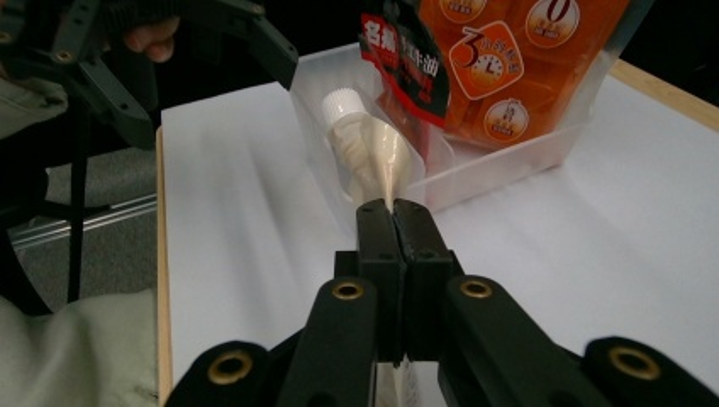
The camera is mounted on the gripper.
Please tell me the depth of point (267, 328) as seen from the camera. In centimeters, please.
about 24.8 centimeters
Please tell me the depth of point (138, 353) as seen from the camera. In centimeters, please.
about 31.2 centimeters
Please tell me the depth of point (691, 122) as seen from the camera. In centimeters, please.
about 36.1 centimeters
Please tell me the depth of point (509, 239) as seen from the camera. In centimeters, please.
about 28.3 centimeters
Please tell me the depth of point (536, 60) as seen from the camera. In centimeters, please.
about 28.7 centimeters
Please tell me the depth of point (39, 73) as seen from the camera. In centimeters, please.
about 16.4 centimeters
